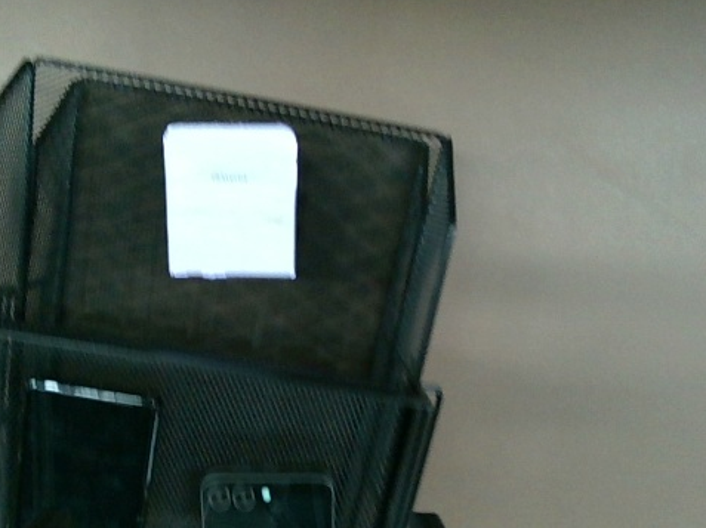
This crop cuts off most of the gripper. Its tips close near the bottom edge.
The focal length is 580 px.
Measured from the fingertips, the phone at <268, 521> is 0.274 m away.
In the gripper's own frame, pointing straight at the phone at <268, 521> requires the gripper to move down.
